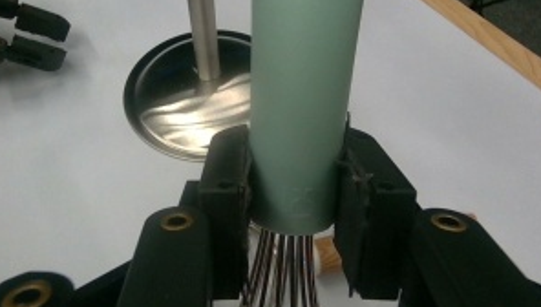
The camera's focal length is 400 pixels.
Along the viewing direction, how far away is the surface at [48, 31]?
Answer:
about 32.5cm
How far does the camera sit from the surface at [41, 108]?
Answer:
about 31.9cm
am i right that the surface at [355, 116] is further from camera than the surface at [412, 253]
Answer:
yep
